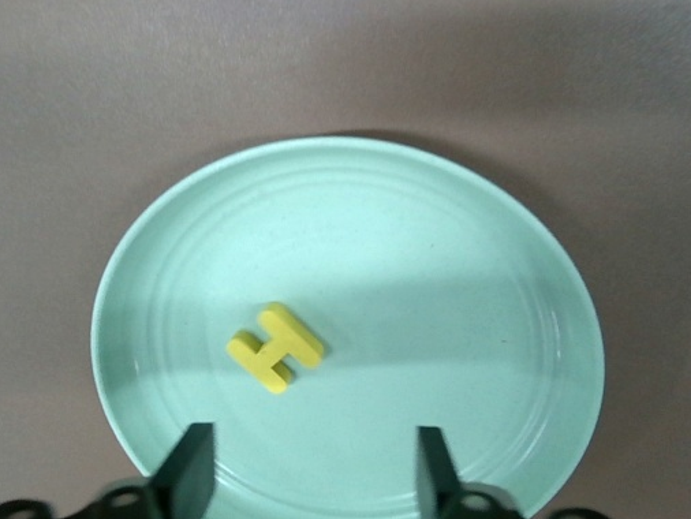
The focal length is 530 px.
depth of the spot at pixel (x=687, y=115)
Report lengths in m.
approximately 0.183m
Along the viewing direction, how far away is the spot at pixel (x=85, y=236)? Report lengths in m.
approximately 0.222m
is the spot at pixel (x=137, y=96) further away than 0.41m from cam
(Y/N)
N
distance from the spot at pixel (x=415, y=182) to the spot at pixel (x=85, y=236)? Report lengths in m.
approximately 0.140m
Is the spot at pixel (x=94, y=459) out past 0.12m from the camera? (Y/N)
Y
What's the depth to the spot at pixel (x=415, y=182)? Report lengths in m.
approximately 0.184m
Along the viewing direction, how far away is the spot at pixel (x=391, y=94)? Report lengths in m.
approximately 0.190m
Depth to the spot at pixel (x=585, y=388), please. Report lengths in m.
approximately 0.199m
